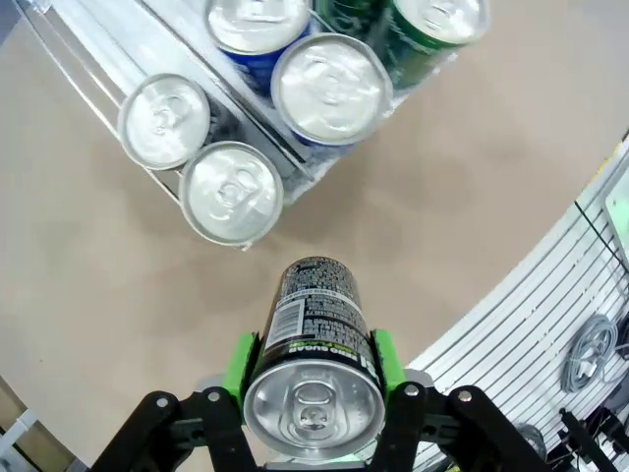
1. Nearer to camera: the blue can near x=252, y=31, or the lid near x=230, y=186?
blue can
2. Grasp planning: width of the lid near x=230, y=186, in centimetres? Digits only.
5.3
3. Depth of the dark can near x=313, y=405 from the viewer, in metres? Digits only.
0.107
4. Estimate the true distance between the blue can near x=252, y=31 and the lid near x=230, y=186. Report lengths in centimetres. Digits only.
7.6
